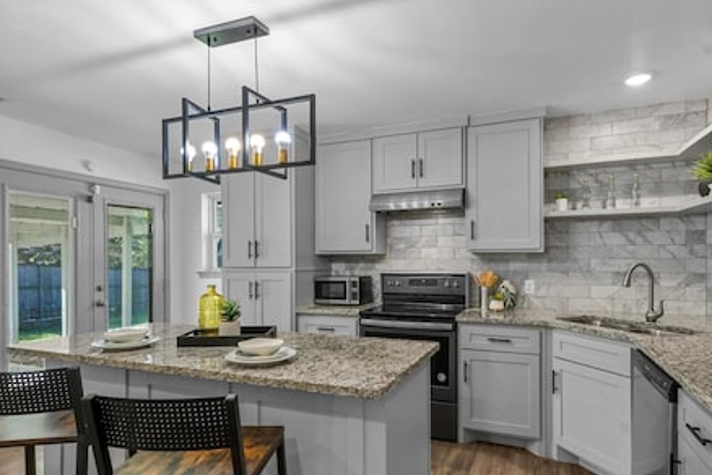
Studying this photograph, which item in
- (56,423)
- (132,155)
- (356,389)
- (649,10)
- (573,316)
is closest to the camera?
(356,389)

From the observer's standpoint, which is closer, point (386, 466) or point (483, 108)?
point (386, 466)

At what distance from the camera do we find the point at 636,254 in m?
3.27

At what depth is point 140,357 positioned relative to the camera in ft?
6.17

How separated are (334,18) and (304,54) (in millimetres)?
413

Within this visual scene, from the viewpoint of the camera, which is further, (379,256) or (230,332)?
(379,256)

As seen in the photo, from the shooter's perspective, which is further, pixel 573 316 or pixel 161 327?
pixel 573 316

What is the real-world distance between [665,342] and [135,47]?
3.04 metres

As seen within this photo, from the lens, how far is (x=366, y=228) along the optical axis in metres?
3.94

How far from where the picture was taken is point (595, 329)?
8.38 feet

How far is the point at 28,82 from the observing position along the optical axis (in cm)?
303

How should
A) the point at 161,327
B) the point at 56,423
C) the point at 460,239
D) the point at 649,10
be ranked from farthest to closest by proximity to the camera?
1. the point at 460,239
2. the point at 161,327
3. the point at 649,10
4. the point at 56,423

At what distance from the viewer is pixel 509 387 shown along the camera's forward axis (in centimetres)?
307

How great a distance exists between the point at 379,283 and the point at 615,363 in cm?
213

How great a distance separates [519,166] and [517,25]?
4.41 feet

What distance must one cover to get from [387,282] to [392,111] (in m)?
1.48

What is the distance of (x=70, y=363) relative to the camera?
2.12m

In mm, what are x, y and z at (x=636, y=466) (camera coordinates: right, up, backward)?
(1352, -1102, -2083)

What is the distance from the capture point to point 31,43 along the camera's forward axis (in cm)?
250

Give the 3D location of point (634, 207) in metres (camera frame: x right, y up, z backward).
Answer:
(1.93, 0.20, -3.08)

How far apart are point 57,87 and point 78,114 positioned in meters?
0.62

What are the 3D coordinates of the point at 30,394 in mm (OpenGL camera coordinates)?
(-1051, -511, -1492)

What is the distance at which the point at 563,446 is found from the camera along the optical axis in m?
2.82
